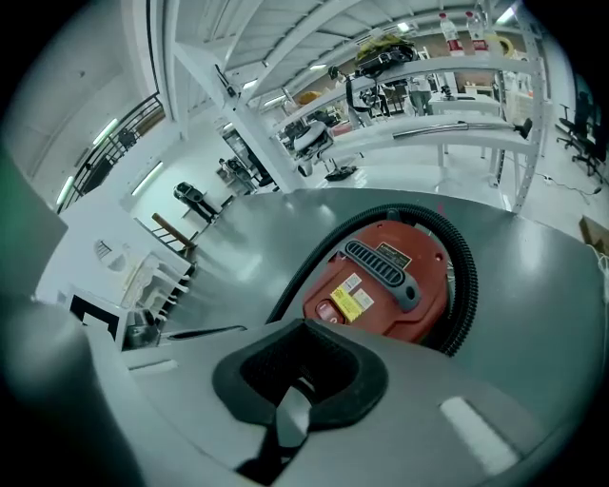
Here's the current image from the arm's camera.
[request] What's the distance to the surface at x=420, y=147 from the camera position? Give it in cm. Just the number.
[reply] 155
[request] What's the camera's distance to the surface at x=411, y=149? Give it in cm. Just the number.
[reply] 162
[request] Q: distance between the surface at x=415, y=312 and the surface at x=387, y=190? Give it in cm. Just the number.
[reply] 102
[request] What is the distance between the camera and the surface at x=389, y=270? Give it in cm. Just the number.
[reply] 17
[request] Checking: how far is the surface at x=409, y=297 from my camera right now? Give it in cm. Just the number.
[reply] 15
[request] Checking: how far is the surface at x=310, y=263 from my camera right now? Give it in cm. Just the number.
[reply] 37
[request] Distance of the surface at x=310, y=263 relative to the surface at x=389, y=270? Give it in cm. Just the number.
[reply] 22
